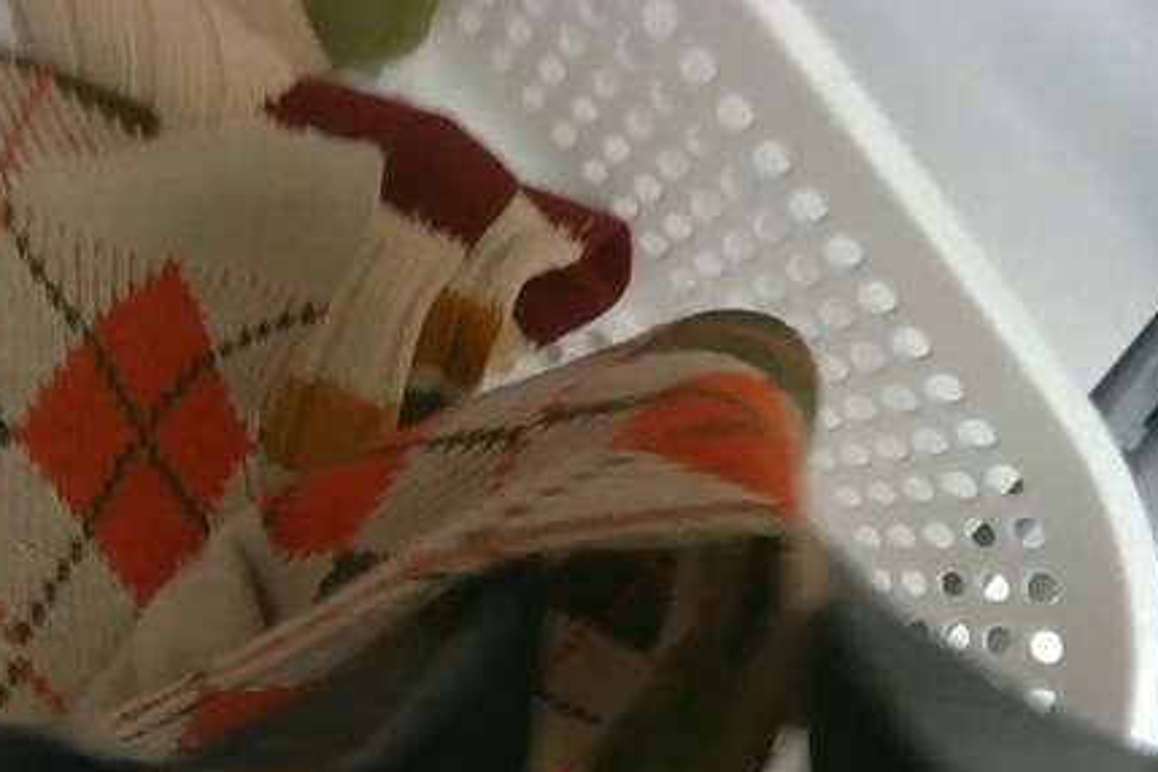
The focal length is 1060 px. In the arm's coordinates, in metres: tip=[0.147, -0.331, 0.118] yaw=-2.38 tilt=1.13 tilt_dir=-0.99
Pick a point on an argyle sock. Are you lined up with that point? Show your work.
Argyle sock: at (641, 465)
Where the gripper would land, going straight down: (659, 546)
Error right in the image: about -0.012 m
Error up in the image: about 0.006 m
Image right, in the arm's axes = (cos(yaw), sin(yaw)) = (cos(-2.38), sin(-2.38)) = (-0.724, -0.690)
Image up, in the arm's axes = (-sin(yaw), cos(yaw)) = (0.690, -0.724)
Move = error right * image right + error up * image up = -0.012 * (-0.724, -0.690) + 0.006 * (0.690, -0.724) = (0.013, 0.004) m
New position = tip + move = (0.147, -0.331) + (0.013, 0.004) = (0.160, -0.327) m
Length of the move = sqrt(0.013^2 + 0.004^2) = 0.014 m
Lined up (within 0.02 m)? 0.014 < 0.02, so yes
